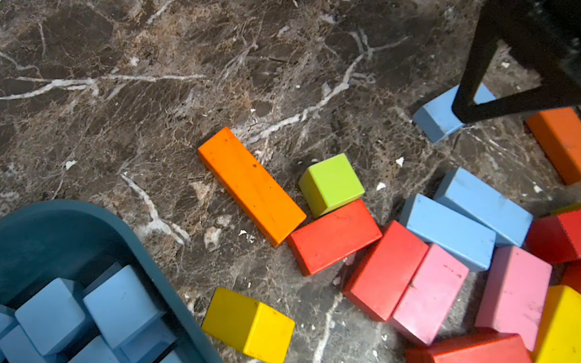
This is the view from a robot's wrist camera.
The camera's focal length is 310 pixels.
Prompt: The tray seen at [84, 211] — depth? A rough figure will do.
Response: Looks like 0.14 m.

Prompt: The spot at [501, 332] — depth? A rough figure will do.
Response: Looks like 0.22 m.

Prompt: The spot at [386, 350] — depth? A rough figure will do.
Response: Looks like 0.22 m.

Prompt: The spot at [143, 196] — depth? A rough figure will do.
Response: Looks like 0.22 m.

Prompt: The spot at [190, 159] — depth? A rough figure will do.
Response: Looks like 0.24 m.

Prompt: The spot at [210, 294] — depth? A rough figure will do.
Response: Looks like 0.20 m.

